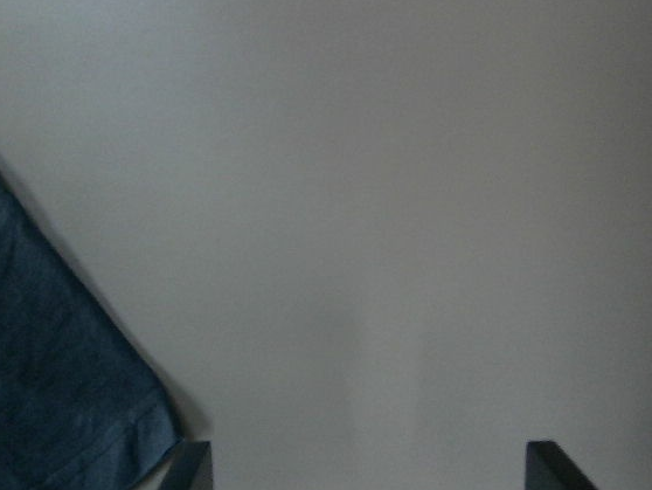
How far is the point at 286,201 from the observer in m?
0.255

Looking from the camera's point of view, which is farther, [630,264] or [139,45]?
[139,45]

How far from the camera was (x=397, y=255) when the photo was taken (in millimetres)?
243

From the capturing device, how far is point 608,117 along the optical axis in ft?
0.837

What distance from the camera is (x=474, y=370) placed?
0.225 m

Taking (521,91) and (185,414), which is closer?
(185,414)

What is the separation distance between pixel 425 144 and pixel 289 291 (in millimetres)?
96

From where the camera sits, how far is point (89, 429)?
0.756 feet

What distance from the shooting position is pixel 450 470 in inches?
8.48

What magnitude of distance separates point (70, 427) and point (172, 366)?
49 millimetres

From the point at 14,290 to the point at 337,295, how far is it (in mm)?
154

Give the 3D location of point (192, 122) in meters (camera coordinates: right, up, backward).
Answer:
(-0.068, 0.062, -0.275)

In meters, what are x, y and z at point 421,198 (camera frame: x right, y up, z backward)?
(0.044, 0.022, -0.250)

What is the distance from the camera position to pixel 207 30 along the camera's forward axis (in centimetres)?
29.7

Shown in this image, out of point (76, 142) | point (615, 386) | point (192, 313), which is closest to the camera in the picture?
point (615, 386)

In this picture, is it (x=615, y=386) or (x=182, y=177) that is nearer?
(x=615, y=386)

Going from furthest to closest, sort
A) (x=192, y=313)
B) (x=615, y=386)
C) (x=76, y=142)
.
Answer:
(x=76, y=142) > (x=192, y=313) > (x=615, y=386)

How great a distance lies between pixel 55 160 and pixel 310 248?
0.142m

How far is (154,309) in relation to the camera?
0.247m

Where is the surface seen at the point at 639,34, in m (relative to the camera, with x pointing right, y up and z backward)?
(0.155, 0.104, -0.269)

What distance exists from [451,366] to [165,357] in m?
0.126

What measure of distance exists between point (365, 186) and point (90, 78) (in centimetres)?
16.2

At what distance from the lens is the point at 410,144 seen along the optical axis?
25.9 cm
